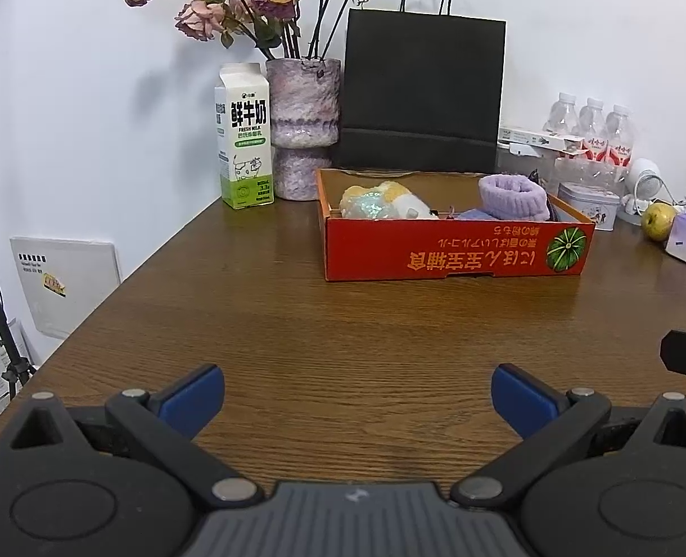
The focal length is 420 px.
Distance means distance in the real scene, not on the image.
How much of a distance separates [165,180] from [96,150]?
20.1cm

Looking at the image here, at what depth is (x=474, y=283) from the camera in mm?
444

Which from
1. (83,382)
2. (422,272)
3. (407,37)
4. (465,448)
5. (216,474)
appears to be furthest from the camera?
(407,37)

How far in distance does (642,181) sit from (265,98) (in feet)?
2.297

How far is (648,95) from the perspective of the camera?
2.034 feet

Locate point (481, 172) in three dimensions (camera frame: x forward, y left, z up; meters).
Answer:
(0.634, -0.222, 0.169)

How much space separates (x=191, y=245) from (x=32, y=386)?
29.3 cm

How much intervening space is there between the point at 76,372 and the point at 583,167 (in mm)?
810

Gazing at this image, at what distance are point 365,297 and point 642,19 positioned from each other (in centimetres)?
78.6

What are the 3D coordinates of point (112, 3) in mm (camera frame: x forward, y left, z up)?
(650, 500, 579)

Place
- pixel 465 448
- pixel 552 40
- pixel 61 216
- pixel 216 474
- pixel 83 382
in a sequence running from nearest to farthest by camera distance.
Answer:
pixel 216 474, pixel 465 448, pixel 83 382, pixel 552 40, pixel 61 216

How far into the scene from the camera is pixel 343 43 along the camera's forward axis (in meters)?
0.671

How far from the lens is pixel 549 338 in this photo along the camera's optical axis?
1.151 ft

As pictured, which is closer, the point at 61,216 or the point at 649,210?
the point at 649,210

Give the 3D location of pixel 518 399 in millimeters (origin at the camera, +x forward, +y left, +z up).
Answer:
(115, -53, -37)

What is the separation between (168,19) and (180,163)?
30.7 centimetres

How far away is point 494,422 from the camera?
263 millimetres

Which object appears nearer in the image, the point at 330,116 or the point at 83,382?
the point at 83,382

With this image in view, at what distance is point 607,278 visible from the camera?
461 millimetres

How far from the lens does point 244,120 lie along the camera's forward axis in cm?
59.9

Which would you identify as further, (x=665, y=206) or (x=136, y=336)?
(x=665, y=206)

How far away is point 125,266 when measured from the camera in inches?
36.80

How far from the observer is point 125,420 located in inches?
3.14
